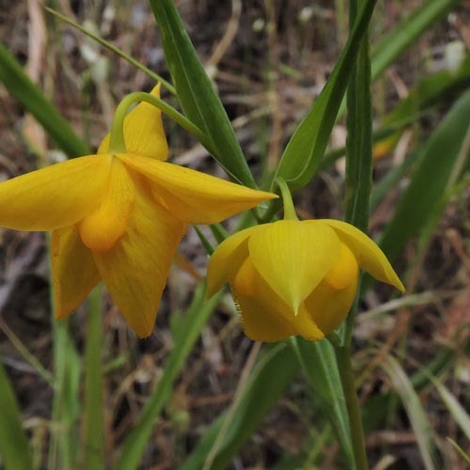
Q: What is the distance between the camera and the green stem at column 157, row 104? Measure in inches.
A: 7.1
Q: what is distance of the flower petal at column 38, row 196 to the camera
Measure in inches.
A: 6.6
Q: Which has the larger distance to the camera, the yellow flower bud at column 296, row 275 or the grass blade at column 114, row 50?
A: grass blade
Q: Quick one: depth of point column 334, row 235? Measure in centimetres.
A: 16.8
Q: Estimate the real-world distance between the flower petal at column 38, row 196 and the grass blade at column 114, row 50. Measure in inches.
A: 1.5
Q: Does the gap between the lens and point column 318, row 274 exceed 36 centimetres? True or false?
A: false
